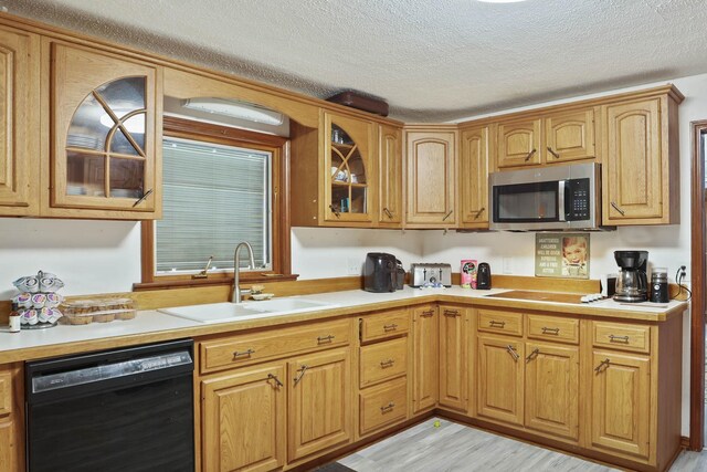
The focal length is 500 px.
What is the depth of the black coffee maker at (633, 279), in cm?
292.4
